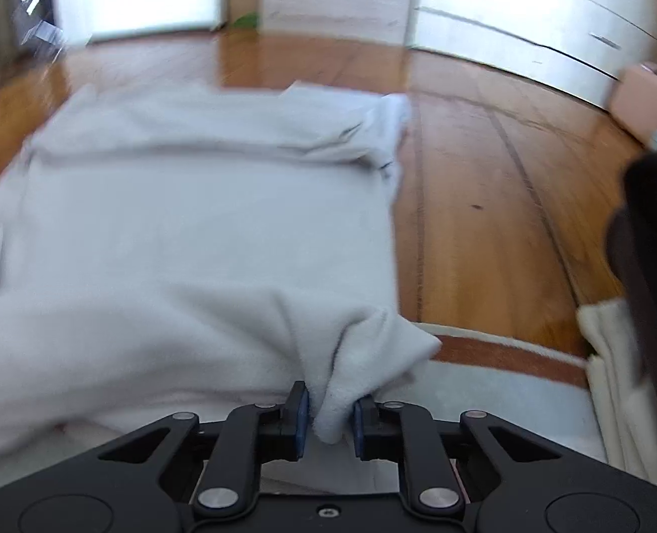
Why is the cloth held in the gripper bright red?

The cloth in the gripper isn't red; it is white.

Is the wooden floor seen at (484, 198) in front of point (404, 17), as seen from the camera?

yes

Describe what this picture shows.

A black two-jawed gripper is pinching a white cloth that is spread over a rug and a shiny wooden floor, with pale furniture in the background.

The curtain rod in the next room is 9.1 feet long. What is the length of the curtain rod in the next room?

9.1 feet

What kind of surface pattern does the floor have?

It has wooden planks with dark seams running between them.

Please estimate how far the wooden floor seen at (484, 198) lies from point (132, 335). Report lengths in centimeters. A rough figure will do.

roughly 30 centimeters

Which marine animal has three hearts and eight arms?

The octopus has three hearts and eight arms.

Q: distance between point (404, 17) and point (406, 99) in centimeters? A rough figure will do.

Roughly 59 centimeters in a straight line.

